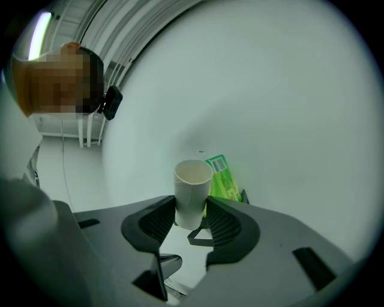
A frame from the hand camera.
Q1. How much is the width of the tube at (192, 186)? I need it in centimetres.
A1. 4.0 centimetres.

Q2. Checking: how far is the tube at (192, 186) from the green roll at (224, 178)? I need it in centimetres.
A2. 8.2 centimetres.

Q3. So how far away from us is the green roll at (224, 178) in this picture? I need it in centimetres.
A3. 14.8 centimetres.

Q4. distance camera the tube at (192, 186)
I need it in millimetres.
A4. 90 millimetres.

